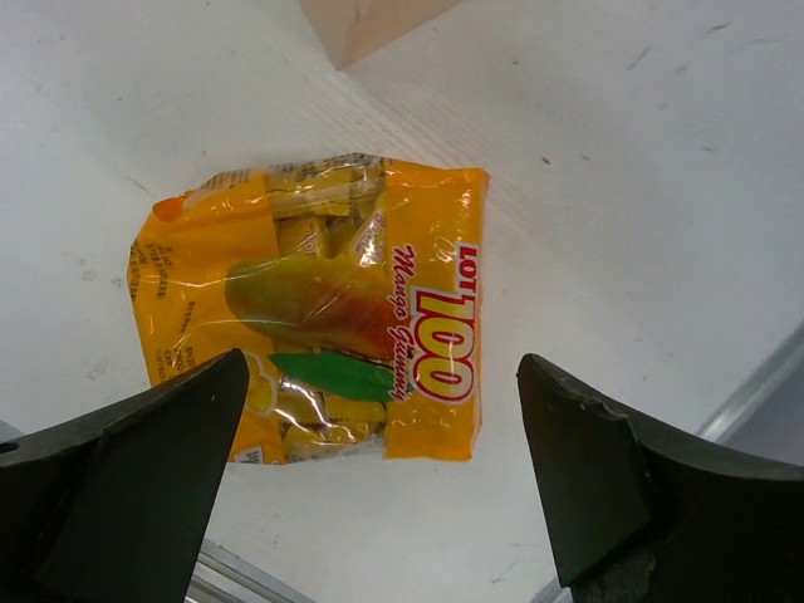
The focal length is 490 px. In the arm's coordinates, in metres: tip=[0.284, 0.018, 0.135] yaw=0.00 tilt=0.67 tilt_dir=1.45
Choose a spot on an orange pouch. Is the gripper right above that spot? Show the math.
Orange pouch: pixel (313, 328)
Spot straight below the gripper: (374, 321)
Error right in the picture ≈ -0.025 m
Error up in the picture ≈ -0.004 m
Picture right, in the arm's axes = (cos(yaw), sin(yaw)) = (cos(0.00), sin(0.00)) = (1.000, 0.000)
Picture up, in the arm's axes = (-sin(yaw), cos(yaw)) = (0.000, 1.000)
Move = error right × picture right + error up × picture up = -0.025 × (1.000, 0.000) + (-0.004) × (0.000, 1.000) = (-0.025, -0.004) m
Goal = tip + move = (0.284, 0.018) + (-0.025, -0.004) = (0.259, 0.014) m
Distance to move = √((-0.025)² + (-0.004)²) = 0.025 m
Lined up (within 0.02 m)? 0.025 ≥ 0.02, so no
